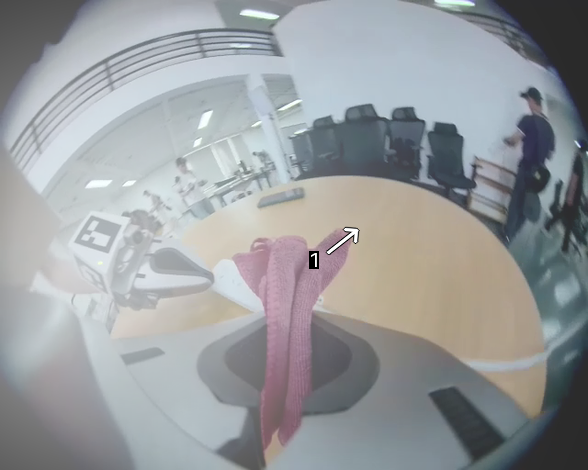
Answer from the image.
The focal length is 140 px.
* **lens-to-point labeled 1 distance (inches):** 10.4
